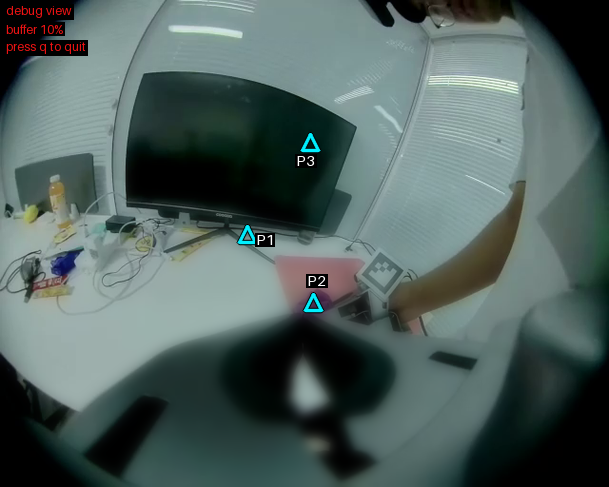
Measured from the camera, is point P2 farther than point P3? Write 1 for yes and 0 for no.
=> 0
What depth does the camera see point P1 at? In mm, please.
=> 540
